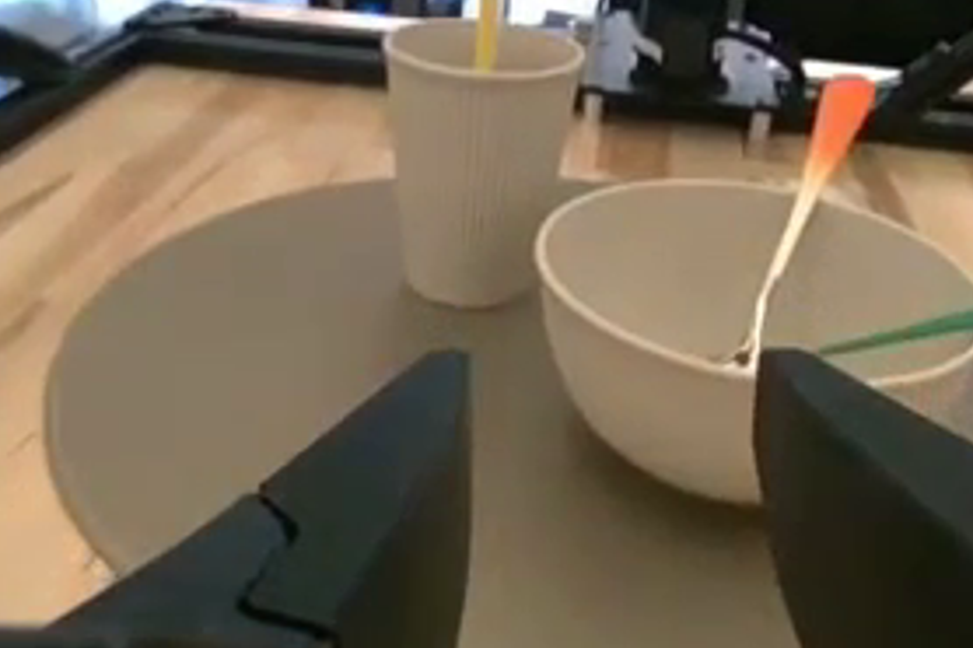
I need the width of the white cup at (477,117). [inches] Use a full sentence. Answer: Measured across, the white cup at (477,117) comes to 2.6 inches.
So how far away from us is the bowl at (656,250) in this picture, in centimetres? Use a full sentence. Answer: Seen from the camera, the bowl at (656,250) lies at a depth of 44.3 centimetres.
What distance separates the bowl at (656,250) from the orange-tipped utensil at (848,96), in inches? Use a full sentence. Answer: Measured point to point, the bowl at (656,250) and the orange-tipped utensil at (848,96) are 4.1 inches apart.
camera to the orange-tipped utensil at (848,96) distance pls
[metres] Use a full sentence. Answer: Relative to the camera, the orange-tipped utensil at (848,96) sits at a depth of 0.460 metres.
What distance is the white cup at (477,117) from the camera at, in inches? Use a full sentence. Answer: The camera sees the white cup at (477,117) at a depth of 17.7 inches.
